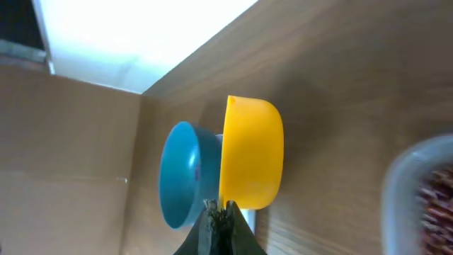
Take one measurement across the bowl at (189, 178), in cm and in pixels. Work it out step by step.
Actual span ≈ 14.0 cm
Opposite edges: (186, 225), (193, 125)
Apparent span = √((193 − 186)² + (225 − 125)²) = 100 px
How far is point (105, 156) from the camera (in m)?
1.020
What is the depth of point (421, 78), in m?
0.206
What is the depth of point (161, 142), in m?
0.779
